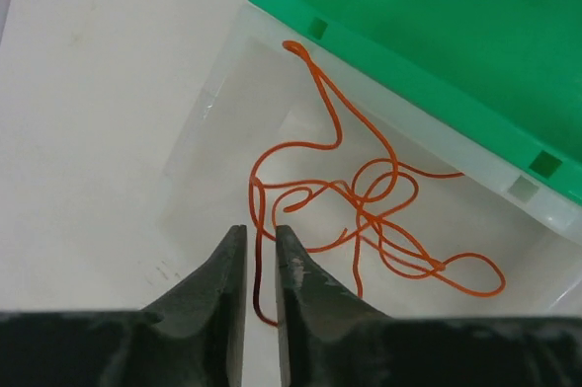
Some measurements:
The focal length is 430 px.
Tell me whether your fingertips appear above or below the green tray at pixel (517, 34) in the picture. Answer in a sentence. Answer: The fingertips appear below the green tray at pixel (517, 34) in the picture.
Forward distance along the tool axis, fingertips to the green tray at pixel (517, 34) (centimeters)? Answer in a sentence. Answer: The approach depth from the fingertips to the green tray at pixel (517, 34) is about 9.3 centimeters.
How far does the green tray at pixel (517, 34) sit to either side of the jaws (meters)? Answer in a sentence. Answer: Compared with the fingertips, the green tray at pixel (517, 34) sits off to the side by 0.117 meters right.
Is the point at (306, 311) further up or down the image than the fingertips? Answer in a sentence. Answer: In the image, the point at (306, 311) appears further down.
